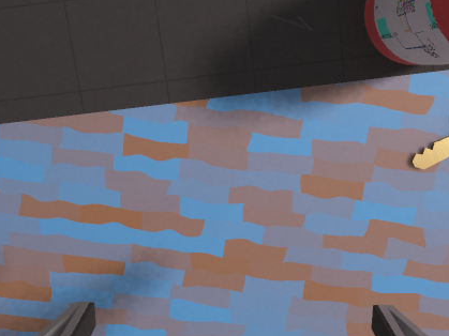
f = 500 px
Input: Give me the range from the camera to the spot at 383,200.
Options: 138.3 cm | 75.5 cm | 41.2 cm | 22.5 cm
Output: 22.5 cm
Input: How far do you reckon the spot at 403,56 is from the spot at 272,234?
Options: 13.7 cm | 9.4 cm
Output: 9.4 cm
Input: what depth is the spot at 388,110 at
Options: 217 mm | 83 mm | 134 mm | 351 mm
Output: 217 mm
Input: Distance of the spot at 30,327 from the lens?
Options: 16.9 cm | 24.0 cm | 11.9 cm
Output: 24.0 cm
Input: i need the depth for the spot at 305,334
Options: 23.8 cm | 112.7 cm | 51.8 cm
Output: 23.8 cm
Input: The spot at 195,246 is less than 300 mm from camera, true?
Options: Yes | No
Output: Yes
